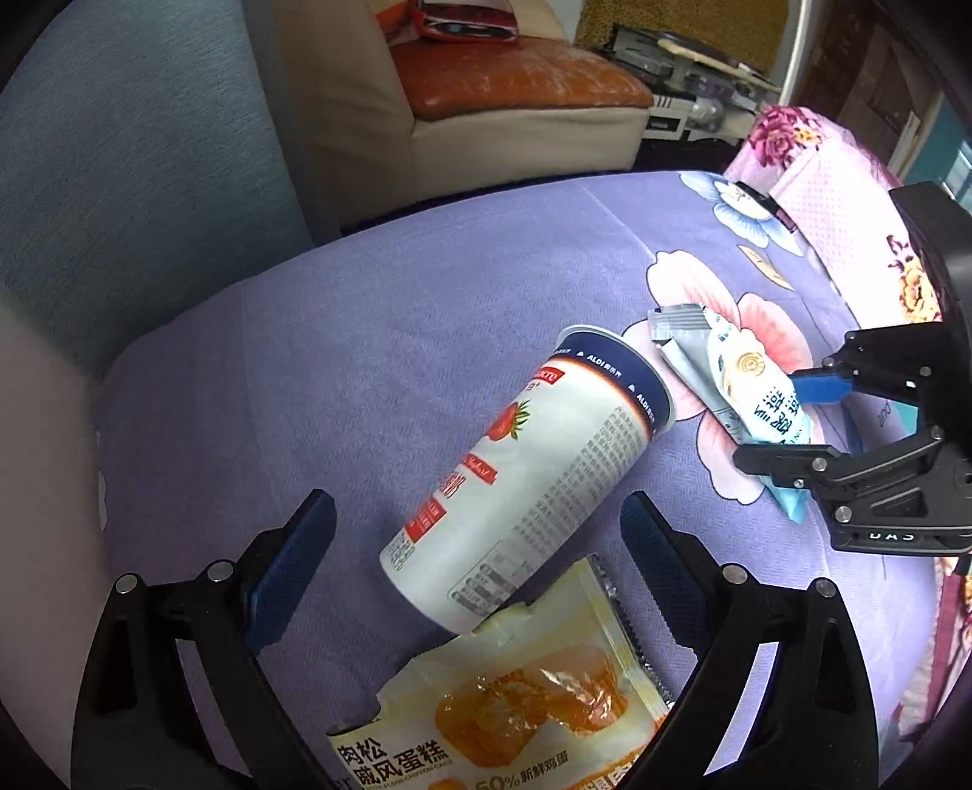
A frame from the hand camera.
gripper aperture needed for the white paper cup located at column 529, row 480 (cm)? 4.5 centimeters
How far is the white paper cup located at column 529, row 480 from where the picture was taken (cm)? 11.0 centimeters
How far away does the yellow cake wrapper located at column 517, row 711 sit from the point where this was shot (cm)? 9.6 centimeters
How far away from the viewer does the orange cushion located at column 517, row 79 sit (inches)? 22.0 inches
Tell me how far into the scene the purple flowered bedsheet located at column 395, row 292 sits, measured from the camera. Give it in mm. 192 millimeters
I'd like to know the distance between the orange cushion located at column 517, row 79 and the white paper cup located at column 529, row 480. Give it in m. 0.813 meters
